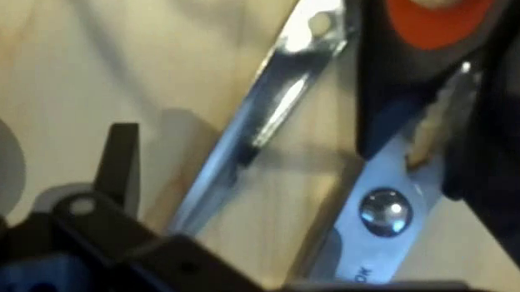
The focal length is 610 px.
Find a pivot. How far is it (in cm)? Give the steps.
Location: (385, 213)
Opposite edges: (370, 192), (400, 233)
Span in the image = sqrt((400 - 370)^2 + (233 - 192)^2) = 51 px
True span: about 1.6 cm
Distance = focal length * true span / span in the image = 610 * 1.6 / 51 = 19.1 cm
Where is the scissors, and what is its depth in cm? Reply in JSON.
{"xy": [423, 65], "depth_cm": 16.0}
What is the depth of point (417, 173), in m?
0.181
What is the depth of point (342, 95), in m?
0.183
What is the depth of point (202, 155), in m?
0.192
